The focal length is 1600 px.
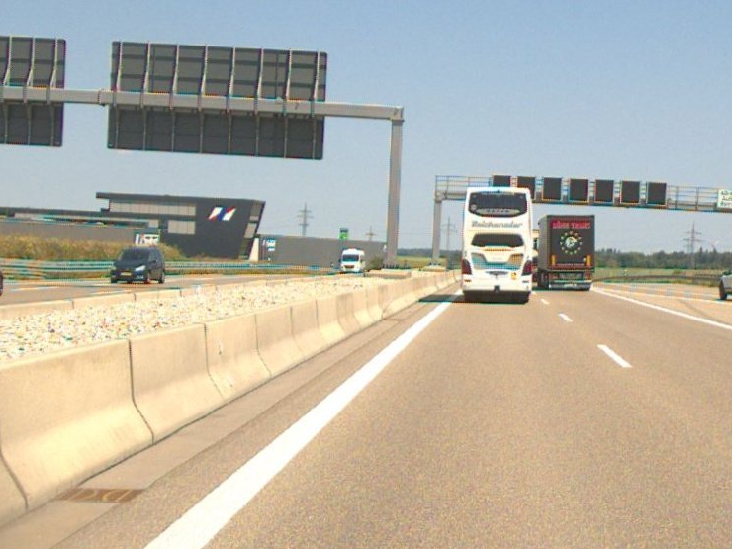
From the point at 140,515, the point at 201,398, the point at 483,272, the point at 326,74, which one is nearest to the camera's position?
the point at 140,515

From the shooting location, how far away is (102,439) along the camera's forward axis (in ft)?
38.5

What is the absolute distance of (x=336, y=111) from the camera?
65.1 metres

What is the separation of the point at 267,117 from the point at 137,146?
218 inches

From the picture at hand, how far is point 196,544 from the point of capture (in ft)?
28.9

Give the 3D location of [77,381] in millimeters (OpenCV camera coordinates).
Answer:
(-1995, 707, 11386)

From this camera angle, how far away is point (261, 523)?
372 inches

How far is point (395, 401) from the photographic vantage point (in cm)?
1773

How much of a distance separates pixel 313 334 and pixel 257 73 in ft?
135

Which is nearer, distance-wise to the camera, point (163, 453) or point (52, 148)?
point (163, 453)

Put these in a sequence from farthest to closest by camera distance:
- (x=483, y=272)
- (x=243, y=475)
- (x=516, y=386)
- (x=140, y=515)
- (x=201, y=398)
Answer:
1. (x=483, y=272)
2. (x=516, y=386)
3. (x=201, y=398)
4. (x=243, y=475)
5. (x=140, y=515)

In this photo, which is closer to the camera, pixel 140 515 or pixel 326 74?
pixel 140 515

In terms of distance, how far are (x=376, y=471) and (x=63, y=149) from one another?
186 ft

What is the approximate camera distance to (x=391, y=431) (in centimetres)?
1461

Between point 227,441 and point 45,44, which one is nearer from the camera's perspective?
point 227,441

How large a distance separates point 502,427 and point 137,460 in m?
4.06

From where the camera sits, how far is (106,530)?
9226 millimetres

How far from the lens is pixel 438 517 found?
971 centimetres

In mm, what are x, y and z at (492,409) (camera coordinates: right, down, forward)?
(1337, 1362, 16878)

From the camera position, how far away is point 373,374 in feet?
72.2

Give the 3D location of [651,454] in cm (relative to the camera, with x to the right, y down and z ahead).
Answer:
(233, 141, 1296)

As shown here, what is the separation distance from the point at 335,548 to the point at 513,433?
6.05 m

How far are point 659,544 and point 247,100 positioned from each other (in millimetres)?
58269
